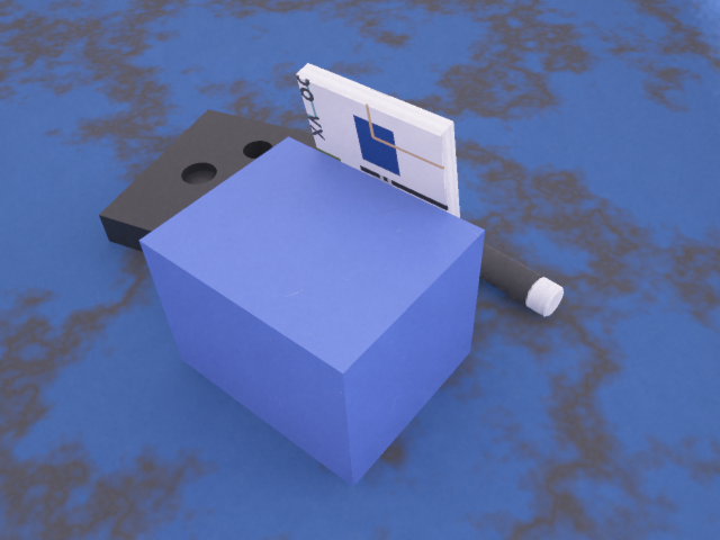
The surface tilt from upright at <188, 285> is 0 degrees.
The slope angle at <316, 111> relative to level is 79 degrees.
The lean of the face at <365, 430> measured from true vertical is 0 degrees.
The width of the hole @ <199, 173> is 2.0 cm.
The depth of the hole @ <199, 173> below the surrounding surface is 0.6 cm.
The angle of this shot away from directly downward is 44 degrees.
